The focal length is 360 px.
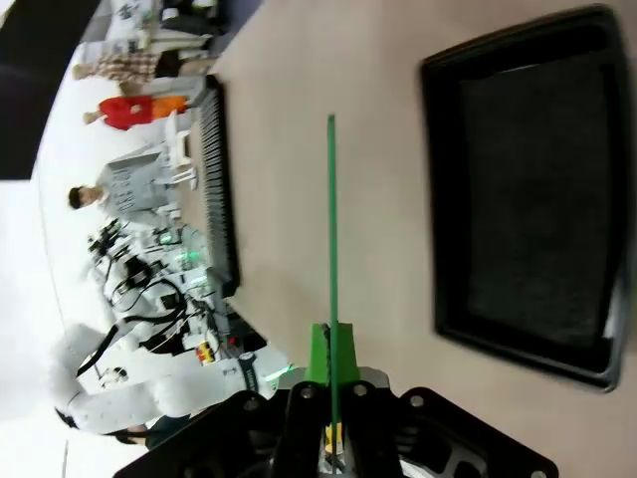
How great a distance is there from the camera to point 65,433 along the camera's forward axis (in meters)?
2.982

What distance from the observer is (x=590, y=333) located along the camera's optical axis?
0.151 m

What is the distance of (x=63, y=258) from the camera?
13.885ft

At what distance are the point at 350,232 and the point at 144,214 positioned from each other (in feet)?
9.196

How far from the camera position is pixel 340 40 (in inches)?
13.10

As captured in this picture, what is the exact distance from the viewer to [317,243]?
17.48 inches

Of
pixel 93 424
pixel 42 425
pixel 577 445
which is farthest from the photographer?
pixel 42 425

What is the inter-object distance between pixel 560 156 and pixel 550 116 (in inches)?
0.91

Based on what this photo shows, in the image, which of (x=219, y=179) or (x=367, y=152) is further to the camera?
(x=219, y=179)

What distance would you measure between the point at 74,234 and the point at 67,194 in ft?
1.901

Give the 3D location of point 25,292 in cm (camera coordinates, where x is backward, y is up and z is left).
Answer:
(-389.9, -65.8, 423.4)

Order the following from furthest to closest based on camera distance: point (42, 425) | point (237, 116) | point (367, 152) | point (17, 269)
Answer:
point (17, 269), point (42, 425), point (237, 116), point (367, 152)

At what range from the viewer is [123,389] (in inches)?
31.54

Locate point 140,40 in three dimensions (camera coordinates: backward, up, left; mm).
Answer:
(-3413, 2458, 2130)

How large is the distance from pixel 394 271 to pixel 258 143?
0.356 metres

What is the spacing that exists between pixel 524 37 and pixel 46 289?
18.815 feet

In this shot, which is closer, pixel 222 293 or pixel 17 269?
pixel 222 293

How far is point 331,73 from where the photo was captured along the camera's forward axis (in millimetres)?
358

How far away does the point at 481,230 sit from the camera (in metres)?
0.215

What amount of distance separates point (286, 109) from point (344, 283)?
24.7 cm

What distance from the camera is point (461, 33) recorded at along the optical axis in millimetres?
208

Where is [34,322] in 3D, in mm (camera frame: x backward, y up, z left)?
(-4028, -1117, 4214)

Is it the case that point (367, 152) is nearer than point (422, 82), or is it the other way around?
point (422, 82)
